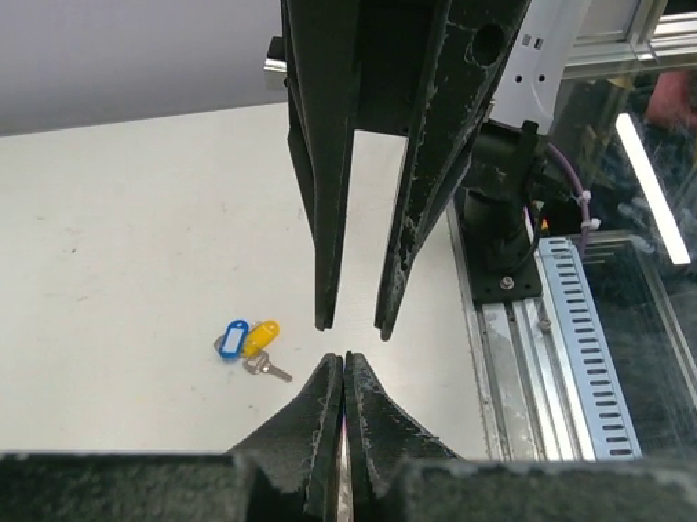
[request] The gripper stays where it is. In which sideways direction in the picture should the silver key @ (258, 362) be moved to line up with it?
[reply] right
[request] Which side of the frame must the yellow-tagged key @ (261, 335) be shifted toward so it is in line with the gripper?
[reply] right
